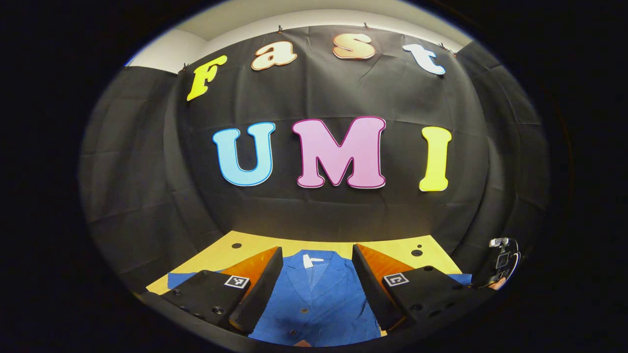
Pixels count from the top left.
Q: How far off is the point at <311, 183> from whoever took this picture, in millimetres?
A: Roughly 635 millimetres.
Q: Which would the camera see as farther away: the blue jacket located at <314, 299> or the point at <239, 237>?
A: The point at <239, 237>.
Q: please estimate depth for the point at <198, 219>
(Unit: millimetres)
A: Roughly 823 millimetres.
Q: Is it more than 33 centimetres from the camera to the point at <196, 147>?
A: Yes.
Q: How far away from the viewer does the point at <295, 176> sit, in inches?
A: Roughly 26 inches.
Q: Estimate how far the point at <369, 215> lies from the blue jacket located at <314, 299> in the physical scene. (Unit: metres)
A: Roughly 0.45 metres.
